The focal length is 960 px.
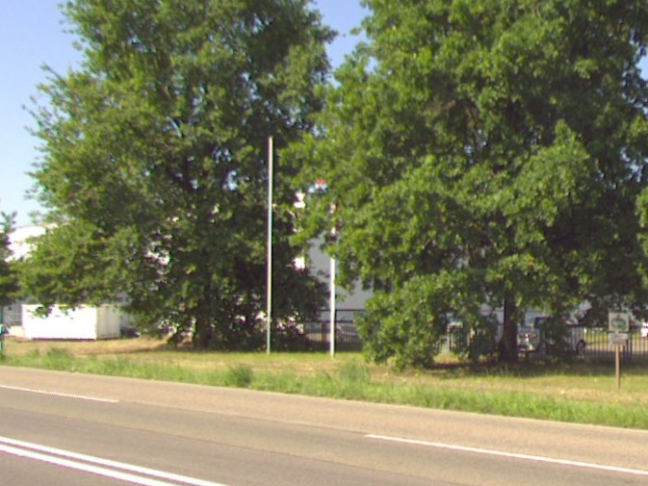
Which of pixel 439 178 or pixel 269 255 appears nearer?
pixel 439 178

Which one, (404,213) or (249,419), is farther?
(404,213)

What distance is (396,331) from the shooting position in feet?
70.8

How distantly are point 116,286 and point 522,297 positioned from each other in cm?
1631

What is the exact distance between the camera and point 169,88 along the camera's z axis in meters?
35.5

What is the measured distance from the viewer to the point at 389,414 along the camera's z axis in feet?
45.6

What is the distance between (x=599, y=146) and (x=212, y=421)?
43.1 ft

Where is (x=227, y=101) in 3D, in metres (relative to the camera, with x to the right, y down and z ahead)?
(-3.06, -4.53, 32.88)

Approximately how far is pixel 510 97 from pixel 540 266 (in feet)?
12.8

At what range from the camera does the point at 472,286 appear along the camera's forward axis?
2210 cm

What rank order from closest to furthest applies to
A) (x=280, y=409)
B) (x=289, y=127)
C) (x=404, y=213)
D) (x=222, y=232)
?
(x=280, y=409)
(x=404, y=213)
(x=222, y=232)
(x=289, y=127)

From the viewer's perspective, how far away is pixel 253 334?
3916 cm

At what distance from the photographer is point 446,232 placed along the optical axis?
2135 centimetres

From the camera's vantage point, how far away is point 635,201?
22.0 meters

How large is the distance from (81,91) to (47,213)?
513 cm

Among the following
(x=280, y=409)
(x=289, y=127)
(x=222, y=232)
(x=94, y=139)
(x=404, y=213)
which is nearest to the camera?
(x=280, y=409)

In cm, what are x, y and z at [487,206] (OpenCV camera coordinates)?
(375, -83, 2172)

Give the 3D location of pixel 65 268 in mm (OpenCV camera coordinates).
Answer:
(-8213, 811, 33011)

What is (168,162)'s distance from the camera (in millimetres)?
33110

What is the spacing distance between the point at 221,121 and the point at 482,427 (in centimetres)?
2255

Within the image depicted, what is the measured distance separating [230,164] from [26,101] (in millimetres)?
6710

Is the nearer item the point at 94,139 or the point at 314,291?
the point at 94,139

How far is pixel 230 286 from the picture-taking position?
3558cm
